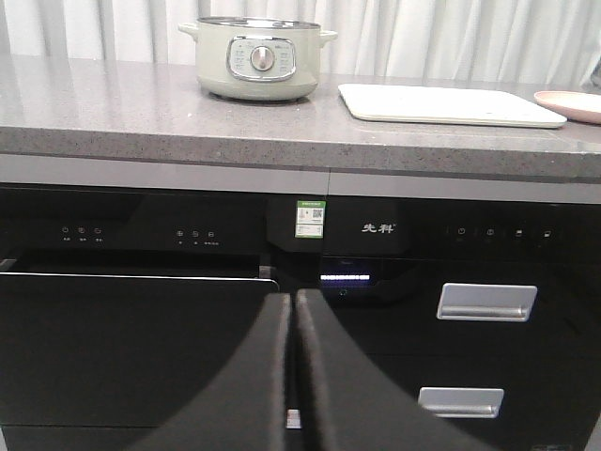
distance from camera to the spot at <16, 51> (mm)? Digits only.
=> 1188
Estimate the camera's range to the spot at <406, 86>. [mm] Digits only.
=> 1110
Distance of the spot at <101, 182> from camera < 1000 millimeters?
=> Yes.
Measure the spot at <53, 134> to the spot at <406, 86>, straight line. [mm] Digits only.
=> 784
What is the distance between the camera and the spot at <125, 283> (mm)? Digits only.
=> 740
How far away from the viewer does the spot at <450, 357> sit (mm)? Digits only.
=> 843
depth from camera for the spot at <523, 115>
[mm] Digits only.
=> 851
